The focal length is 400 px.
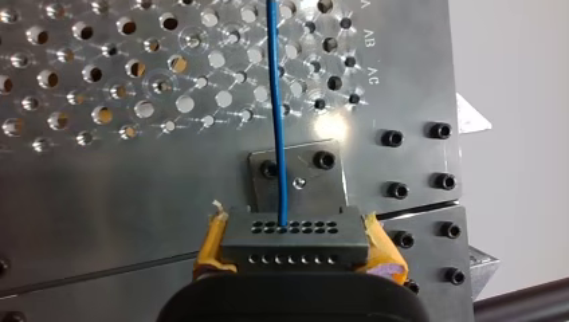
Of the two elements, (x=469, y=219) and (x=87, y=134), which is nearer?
(x=87, y=134)

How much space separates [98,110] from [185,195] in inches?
2.32

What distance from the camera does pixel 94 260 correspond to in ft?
0.679

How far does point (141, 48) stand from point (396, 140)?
14.3 centimetres

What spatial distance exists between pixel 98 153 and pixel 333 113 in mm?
123

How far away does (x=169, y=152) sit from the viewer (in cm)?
20.7

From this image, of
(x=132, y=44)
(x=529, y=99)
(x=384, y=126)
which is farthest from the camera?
(x=529, y=99)

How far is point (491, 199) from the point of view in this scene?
29.6 centimetres

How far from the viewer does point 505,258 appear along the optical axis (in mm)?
308

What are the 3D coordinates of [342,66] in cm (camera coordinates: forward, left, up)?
(21.9, -3.1, 5.7)

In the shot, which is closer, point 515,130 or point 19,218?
point 19,218

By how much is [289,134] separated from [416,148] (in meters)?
0.076

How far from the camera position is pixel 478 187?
292 millimetres

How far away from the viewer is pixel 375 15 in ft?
0.717

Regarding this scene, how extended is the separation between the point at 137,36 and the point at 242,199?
9.6 cm

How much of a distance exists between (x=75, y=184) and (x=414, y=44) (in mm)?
192

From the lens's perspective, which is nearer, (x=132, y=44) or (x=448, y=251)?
(x=132, y=44)

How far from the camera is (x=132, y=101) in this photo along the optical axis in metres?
0.200

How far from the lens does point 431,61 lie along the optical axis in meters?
0.228

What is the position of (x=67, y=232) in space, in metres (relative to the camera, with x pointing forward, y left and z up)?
(0.203, 0.109, -0.030)

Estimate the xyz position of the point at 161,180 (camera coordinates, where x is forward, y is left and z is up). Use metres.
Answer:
(0.208, 0.064, -0.004)

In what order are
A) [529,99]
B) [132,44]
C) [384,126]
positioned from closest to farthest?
[132,44]
[384,126]
[529,99]

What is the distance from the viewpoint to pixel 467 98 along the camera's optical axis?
0.279 meters
